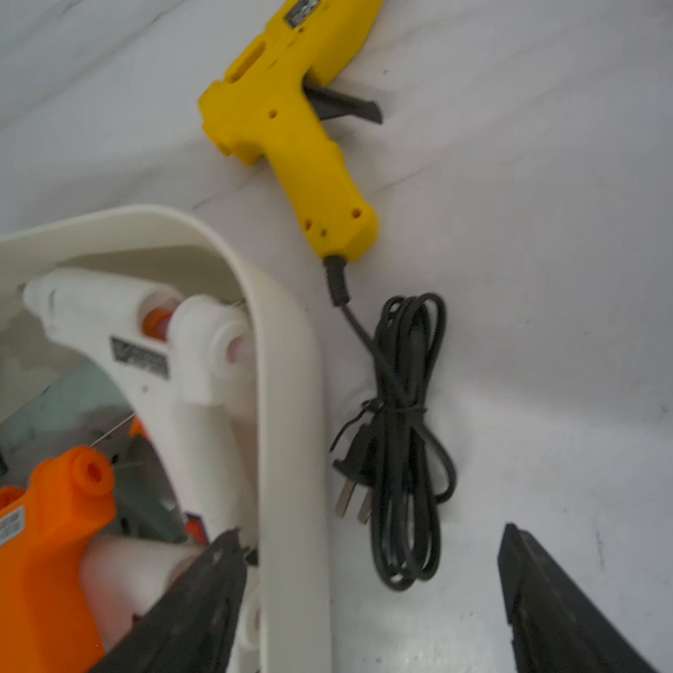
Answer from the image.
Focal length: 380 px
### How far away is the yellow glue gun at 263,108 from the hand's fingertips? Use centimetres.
18.1

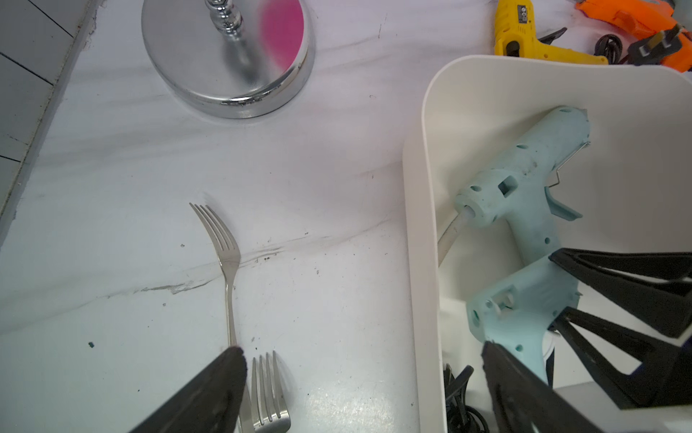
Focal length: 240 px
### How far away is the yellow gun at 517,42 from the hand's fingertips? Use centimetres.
32.1

